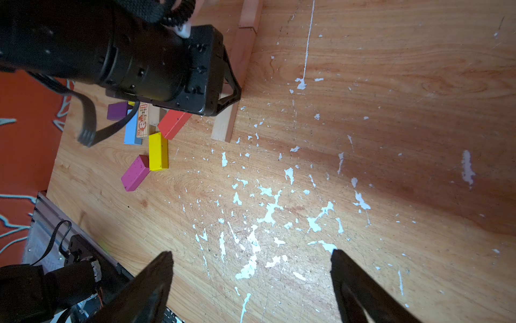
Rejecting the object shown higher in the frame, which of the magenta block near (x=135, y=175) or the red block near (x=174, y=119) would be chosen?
The magenta block
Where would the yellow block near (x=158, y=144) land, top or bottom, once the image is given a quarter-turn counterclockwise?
Bottom
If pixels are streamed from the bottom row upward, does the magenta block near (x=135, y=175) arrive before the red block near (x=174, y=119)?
Yes
